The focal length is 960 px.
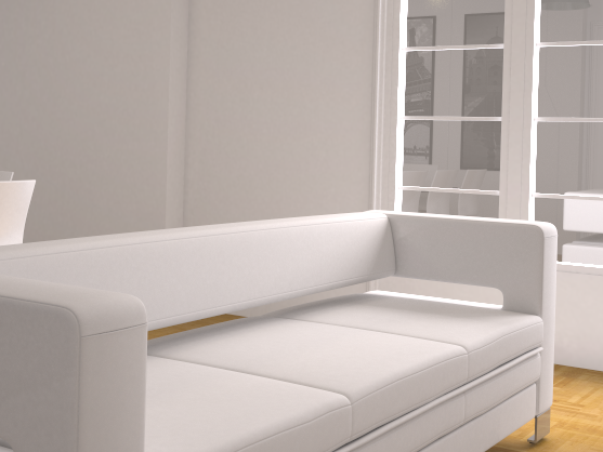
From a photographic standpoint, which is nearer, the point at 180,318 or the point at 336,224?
the point at 180,318

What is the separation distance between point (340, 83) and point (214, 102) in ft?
3.14

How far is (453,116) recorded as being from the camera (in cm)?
547

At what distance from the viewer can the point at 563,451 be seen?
3732 mm

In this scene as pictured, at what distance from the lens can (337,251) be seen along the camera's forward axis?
360 cm

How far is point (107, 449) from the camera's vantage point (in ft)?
5.56

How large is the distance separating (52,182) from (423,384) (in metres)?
4.69

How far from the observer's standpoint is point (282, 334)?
307cm

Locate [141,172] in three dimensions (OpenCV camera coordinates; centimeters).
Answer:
(-108, -36, 643)

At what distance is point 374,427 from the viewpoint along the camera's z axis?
255 centimetres

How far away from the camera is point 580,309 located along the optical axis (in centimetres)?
512

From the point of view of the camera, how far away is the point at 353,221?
12.3 ft

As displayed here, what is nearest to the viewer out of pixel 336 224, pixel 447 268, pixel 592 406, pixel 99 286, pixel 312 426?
pixel 312 426

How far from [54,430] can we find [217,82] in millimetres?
4804

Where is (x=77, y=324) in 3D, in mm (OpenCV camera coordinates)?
(-378, 166, 1623)

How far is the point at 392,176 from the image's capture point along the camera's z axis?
18.5ft

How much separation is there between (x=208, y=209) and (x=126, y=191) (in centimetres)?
60

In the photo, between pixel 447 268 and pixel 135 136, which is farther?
pixel 135 136

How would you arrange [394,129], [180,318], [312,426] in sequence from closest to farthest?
[312,426] < [180,318] < [394,129]

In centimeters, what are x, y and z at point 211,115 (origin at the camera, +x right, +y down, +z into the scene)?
(-60, -74, 632)

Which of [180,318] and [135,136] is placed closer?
[180,318]

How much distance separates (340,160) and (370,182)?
253mm

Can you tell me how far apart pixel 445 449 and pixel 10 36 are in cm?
527
